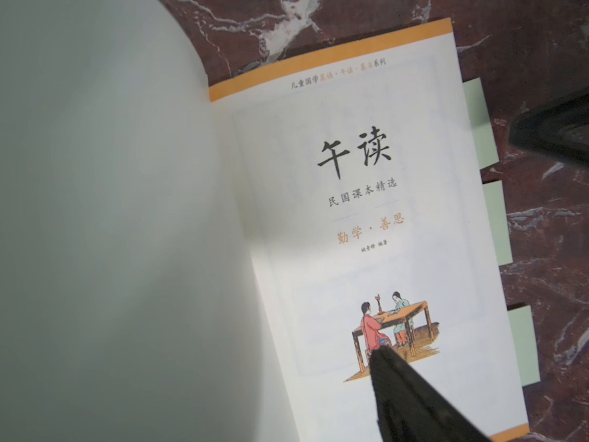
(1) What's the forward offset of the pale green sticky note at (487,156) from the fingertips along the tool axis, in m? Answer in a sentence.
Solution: Counting only the direction the gripper points, the pale green sticky note at (487,156) is ahead of the jaw tips by 0.105 m.
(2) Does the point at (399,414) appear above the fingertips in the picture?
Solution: No.
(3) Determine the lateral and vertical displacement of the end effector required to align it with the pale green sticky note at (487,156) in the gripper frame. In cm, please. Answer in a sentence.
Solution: Move the gripper 14.9 cm to the right and 3.6 cm up.
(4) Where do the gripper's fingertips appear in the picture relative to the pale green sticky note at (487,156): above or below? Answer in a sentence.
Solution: The gripper's fingertips appear below the pale green sticky note at (487,156) in the picture.
